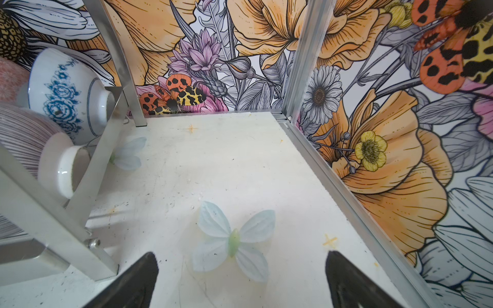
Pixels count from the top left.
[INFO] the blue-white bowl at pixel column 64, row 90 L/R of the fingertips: Left.
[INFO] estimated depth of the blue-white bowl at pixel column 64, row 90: 194 mm.
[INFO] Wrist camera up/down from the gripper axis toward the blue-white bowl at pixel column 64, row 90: Up.
